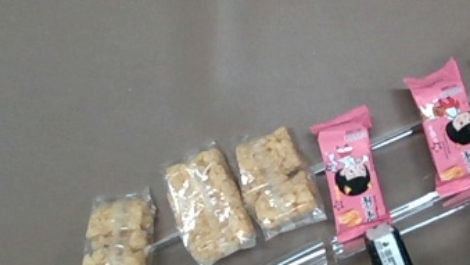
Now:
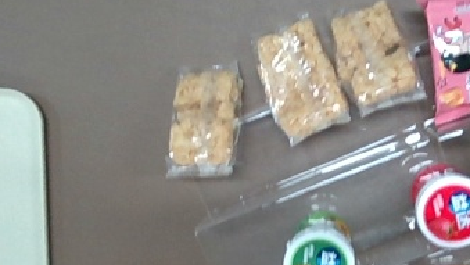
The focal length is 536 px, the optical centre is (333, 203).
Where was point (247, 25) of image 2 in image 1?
[158, 154]
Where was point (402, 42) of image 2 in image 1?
[302, 166]
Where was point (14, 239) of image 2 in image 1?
out of view
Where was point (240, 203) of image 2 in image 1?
out of view
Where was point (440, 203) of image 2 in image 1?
out of view
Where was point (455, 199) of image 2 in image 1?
out of view
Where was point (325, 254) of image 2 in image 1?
out of view
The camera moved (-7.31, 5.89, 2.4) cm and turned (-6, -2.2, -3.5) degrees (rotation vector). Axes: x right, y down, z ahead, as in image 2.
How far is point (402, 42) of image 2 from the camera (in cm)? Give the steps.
In image 1: (302, 166)
Lens distortion: small
With the camera's turn undone = (302, 166) rotated by (6, 2.2, 3.5) degrees = (326, 108)
Parallax in x = 326 - 402 = -76 px
Pixels from centre = 326 - 333 = -7 px
Depth = (focal length * move right - pixels from centre * move ahead) / parallax = (536 * (-7.31) - (-7) * 2.4) / (-76) = (-3918.16 - (-16.8)) / (-76) = -3901.36 / (-76) = 51.3 cm
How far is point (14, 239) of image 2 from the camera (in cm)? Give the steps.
In image 1: out of view, so can't triangulate
Estimated depth ~ 58.6 cm
